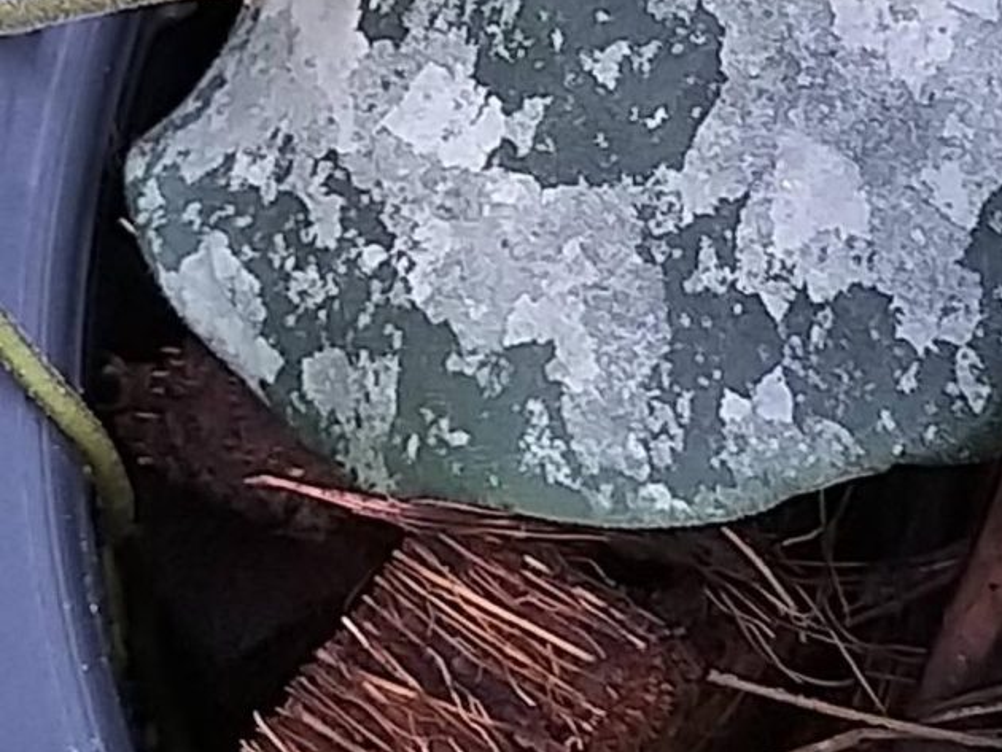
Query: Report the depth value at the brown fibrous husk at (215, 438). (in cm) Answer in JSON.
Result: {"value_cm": 35.8}
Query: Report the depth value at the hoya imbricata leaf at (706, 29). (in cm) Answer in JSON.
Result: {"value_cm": 33.1}
